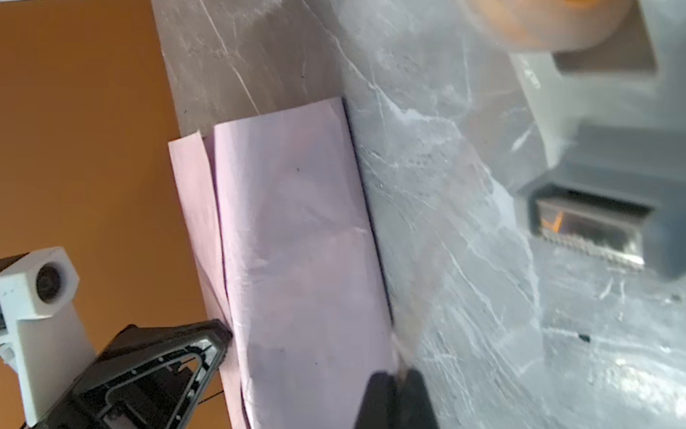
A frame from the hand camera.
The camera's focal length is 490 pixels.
1. How much farther off is the spot at (244, 65) than the spot at (260, 346)?
16.2 cm.
2. What distance separates the spot at (106, 33) from the camera?
80.7 cm.
3. Quick one: depth of the spot at (542, 65)?
10.2 cm.
